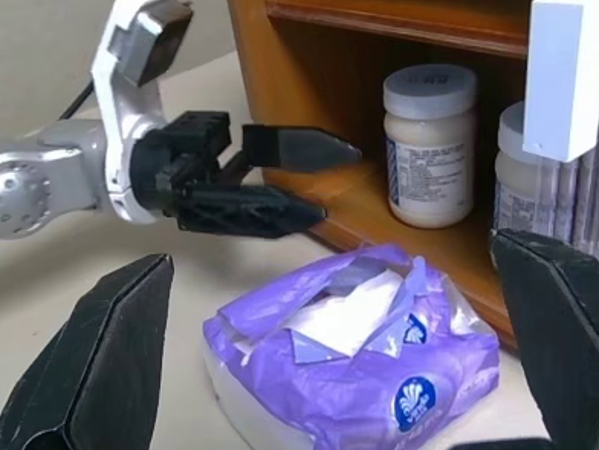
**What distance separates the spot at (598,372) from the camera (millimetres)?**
Depth: 74 millimetres.

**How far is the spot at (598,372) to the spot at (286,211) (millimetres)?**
I get 214 millimetres.

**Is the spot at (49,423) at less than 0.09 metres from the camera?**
yep

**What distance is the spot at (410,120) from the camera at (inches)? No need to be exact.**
The camera is 14 inches from the spot at (410,120).

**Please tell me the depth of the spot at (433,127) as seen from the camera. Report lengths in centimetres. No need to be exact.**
Depth: 35 centimetres.

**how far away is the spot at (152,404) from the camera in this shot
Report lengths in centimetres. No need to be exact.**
The camera is 9 centimetres from the spot at (152,404).

